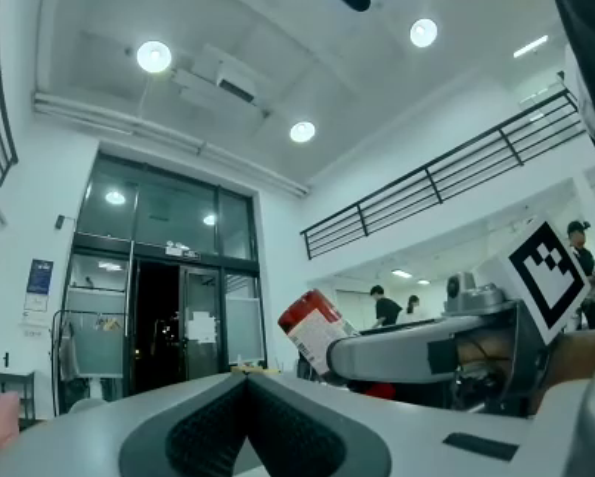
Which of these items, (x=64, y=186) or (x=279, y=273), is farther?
(x=279, y=273)

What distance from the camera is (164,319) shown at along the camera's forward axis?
3047mm

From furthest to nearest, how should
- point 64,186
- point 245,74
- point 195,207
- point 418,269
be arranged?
1. point 418,269
2. point 195,207
3. point 245,74
4. point 64,186

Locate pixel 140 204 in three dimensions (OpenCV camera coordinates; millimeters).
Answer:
(-2860, -713, 3496)

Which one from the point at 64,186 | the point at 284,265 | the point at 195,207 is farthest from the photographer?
the point at 284,265

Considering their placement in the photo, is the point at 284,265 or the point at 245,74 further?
the point at 284,265

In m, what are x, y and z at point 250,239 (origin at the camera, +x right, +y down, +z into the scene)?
(-1.129, 0.024, 5.305)

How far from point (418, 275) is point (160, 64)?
26.769 feet

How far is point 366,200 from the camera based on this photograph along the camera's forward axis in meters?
5.083

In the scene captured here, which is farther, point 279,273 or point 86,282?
point 279,273

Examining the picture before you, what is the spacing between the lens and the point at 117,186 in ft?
10.622

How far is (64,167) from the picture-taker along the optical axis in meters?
2.316

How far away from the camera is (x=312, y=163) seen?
20.983 feet

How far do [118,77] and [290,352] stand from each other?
22.095ft

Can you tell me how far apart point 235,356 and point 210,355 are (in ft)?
1.798

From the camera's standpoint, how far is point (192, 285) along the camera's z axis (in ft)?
12.057

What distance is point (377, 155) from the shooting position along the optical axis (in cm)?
524.0

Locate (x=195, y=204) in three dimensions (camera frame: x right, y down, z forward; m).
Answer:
(-2.163, -0.781, 4.473)

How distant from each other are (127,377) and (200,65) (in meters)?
5.267

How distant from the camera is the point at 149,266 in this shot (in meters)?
3.186

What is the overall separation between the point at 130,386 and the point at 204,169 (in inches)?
174.13

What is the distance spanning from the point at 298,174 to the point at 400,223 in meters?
3.320

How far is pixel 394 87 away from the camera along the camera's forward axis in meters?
4.669
